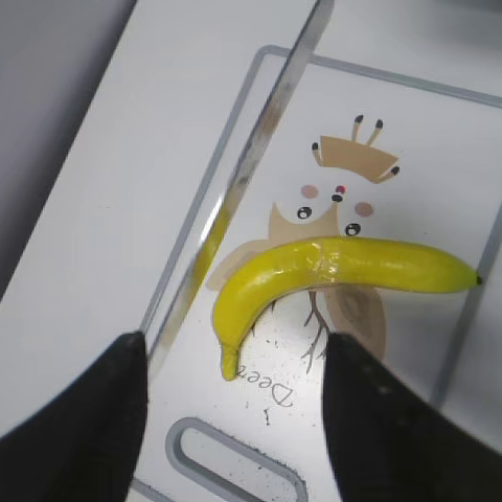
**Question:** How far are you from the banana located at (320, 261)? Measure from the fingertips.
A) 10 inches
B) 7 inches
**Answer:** A) 10 inches

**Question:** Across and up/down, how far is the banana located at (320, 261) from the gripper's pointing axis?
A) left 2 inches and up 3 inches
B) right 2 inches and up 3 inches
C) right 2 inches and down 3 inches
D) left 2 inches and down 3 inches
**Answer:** C) right 2 inches and down 3 inches

